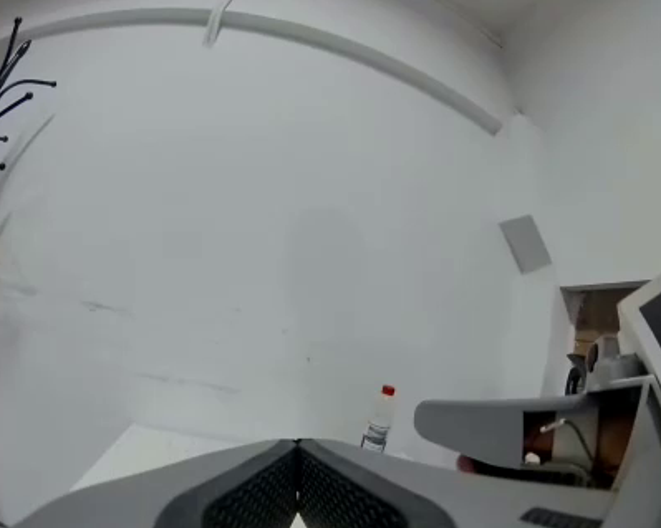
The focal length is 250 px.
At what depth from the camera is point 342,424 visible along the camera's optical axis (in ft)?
2.06

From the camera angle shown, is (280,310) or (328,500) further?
(280,310)

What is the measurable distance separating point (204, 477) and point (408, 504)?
0.206 feet

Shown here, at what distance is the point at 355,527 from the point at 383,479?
1.9cm

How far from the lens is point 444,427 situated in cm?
12.6

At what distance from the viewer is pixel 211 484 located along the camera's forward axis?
0.168 feet

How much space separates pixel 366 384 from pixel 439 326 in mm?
316

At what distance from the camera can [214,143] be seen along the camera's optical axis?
677 millimetres

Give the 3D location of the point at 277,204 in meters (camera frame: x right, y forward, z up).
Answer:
(-0.146, 0.697, 0.171)

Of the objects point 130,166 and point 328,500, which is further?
point 130,166

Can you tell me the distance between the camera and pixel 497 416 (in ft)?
0.31

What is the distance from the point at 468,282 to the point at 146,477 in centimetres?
99.0

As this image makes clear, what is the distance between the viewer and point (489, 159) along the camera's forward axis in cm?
106.1

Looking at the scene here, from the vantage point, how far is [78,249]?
1.626 ft

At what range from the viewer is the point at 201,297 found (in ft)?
1.91

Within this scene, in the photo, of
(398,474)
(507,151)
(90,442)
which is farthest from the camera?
(507,151)

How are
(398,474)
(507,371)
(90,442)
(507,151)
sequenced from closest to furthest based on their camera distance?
(398,474) → (90,442) → (507,371) → (507,151)

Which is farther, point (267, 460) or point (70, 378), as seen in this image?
point (70, 378)

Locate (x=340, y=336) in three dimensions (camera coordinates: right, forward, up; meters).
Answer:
(0.030, 0.677, -0.202)

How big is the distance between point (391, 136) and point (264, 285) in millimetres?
698

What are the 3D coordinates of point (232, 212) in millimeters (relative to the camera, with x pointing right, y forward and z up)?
(-261, 652, 146)

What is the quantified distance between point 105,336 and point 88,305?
10.0cm

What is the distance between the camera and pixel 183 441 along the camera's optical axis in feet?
1.48
